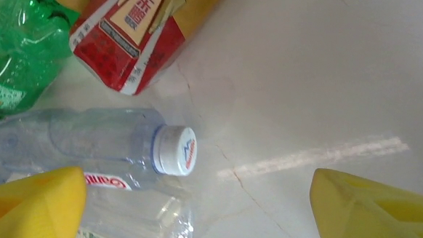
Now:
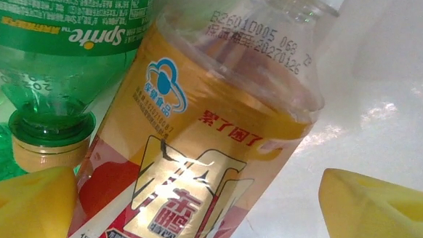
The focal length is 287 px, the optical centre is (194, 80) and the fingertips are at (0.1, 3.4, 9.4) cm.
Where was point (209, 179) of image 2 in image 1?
out of view
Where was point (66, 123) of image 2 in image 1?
out of view
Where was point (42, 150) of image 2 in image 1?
out of view
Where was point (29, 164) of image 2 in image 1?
out of view
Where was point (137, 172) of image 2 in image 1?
out of view
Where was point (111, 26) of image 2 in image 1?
out of view
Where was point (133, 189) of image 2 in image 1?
out of view
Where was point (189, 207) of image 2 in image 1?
[147, 5]
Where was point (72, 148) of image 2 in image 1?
out of view
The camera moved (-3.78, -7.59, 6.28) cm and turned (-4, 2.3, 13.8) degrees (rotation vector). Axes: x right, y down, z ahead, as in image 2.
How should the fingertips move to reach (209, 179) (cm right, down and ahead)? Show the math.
Match in image 1: out of view, so can't triangulate
Estimated depth: about 7.5 cm
Right of the camera = (x - centre x) * depth / focal length = (209 - 194) * 7.5 / 287 = 0.4 cm
Down from the camera = (y - centre y) * depth / focal length = (179 - 80) * 7.5 / 287 = 2.6 cm
From the fingertips = (right, down, depth) - fingertips = (0.4, 2.6, 7.5) - (0.1, 3.4, 9.4) = (0.3, -0.8, -1.9) cm
Between the fingers? maybe
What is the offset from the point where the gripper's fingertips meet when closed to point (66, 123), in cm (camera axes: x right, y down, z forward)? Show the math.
Match in image 1: out of view, so can't triangulate
Estimated depth: about 10.9 cm
Right of the camera = (x - centre x) * depth / focal length = (66 - 194) * 10.9 / 287 = -4.9 cm
Down from the camera = (y - centre y) * depth / focal length = (123 - 80) * 10.9 / 287 = 1.6 cm
From the fingertips = (right, down, depth) - fingertips = (-4.9, 1.6, 10.9) - (0.1, 3.4, 9.4) = (-5.0, -1.8, 1.5) cm
Between the fingers? no
